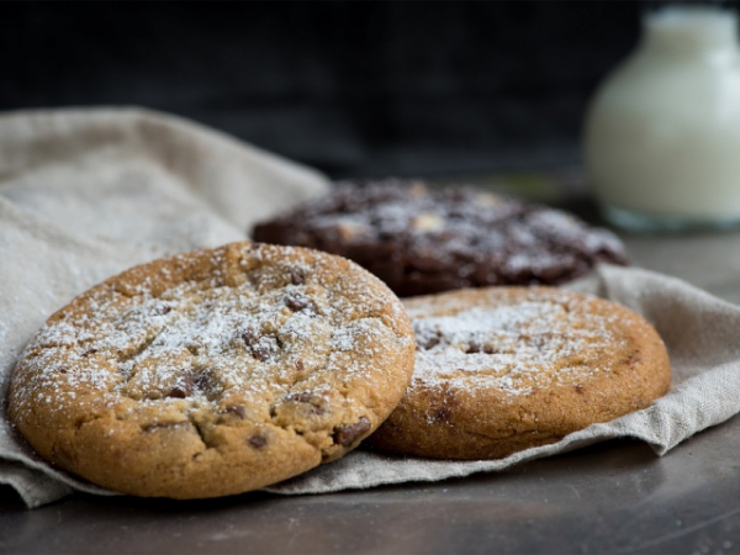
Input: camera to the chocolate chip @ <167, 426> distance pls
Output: Roughly 302 millimeters.
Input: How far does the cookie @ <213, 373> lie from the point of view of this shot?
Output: Depth: 315 millimeters.
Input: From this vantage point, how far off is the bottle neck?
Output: Around 533 millimeters.
